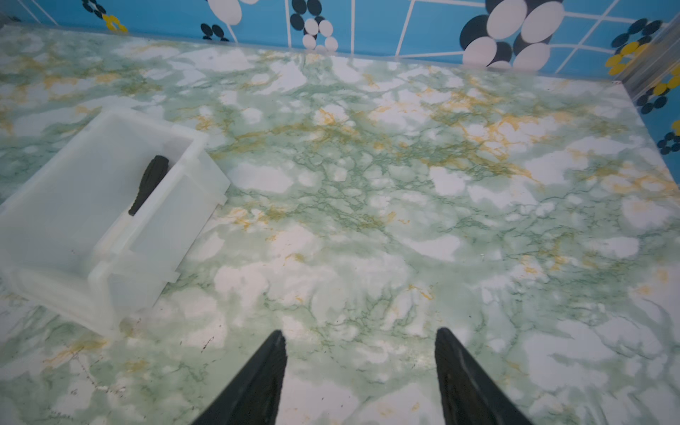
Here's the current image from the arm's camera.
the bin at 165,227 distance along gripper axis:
12.8cm
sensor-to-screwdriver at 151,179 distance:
28.1cm
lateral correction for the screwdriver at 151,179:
23.7cm to the left
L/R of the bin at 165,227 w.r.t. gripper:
Left
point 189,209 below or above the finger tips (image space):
Above
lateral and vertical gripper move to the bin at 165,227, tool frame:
17.2cm to the left and 2.8cm down
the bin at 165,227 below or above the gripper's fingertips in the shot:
Above
